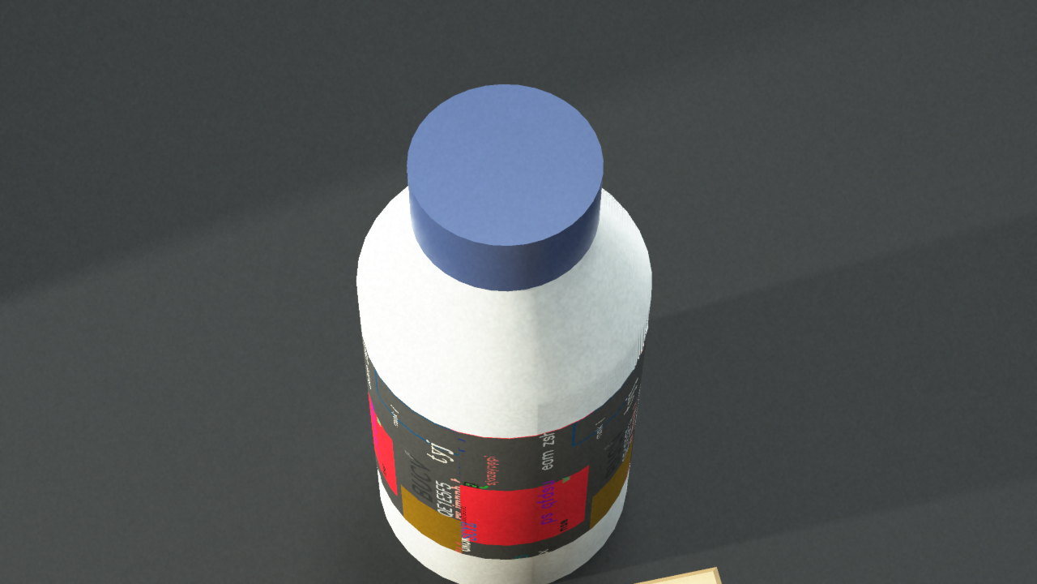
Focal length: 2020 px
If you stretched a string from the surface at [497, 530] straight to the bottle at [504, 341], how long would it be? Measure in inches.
Measured in 3D, the distance from the surface at [497, 530] to the bottle at [504, 341] is 2.3in.
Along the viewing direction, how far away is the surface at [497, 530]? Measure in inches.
The distance from the camera to the surface at [497, 530] is 14.3in.
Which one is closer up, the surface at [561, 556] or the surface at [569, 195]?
When the surface at [561, 556] and the surface at [569, 195] are compared by distance to the camera, the closer is the surface at [569, 195].
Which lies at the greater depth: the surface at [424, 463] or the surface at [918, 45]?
Checking the surface at [424, 463] against the surface at [918, 45], the farther from the camera turns out to be the surface at [918, 45].
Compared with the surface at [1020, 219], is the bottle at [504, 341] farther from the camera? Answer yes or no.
no
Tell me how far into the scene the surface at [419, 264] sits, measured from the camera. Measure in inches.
The camera sees the surface at [419, 264] at a depth of 12.5in.
